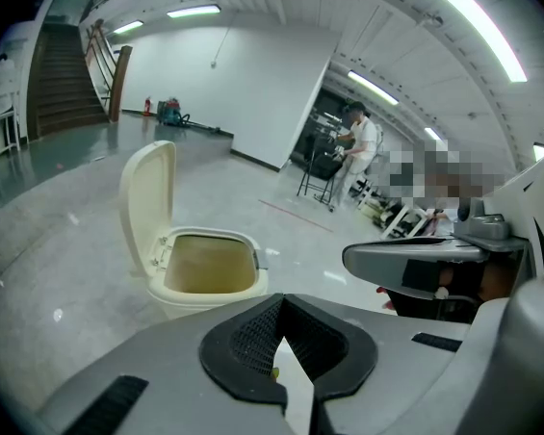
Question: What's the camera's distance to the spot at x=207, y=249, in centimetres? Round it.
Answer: 42 centimetres

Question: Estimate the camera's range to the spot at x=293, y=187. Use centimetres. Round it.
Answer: 231 centimetres

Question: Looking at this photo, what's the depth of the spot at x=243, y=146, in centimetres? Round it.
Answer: 262 centimetres

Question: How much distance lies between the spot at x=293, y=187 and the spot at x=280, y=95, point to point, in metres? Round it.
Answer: 1.63 metres

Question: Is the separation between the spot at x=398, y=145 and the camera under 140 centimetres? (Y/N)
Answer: N

